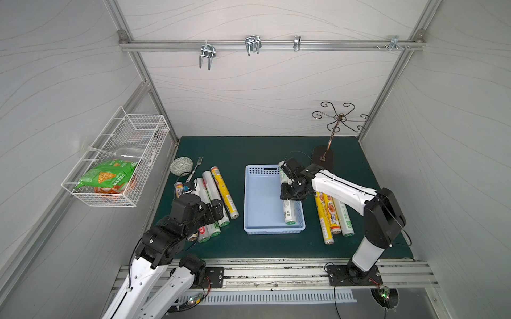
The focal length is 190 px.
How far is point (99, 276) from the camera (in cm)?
66.4
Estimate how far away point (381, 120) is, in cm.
108.0
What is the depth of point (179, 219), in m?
0.485
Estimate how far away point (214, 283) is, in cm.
72.9
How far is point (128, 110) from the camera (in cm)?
78.7
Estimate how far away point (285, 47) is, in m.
0.814
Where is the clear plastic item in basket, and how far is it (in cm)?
(129, 154), 63.5 cm
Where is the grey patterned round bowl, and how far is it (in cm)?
(181, 166), 106.6 cm
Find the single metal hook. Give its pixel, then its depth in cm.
(296, 46), 79.4 cm
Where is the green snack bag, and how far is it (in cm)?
(110, 176), 55.1 cm
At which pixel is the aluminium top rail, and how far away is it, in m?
(250, 46), 0.771 m
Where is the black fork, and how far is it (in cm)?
(200, 159), 111.4 cm
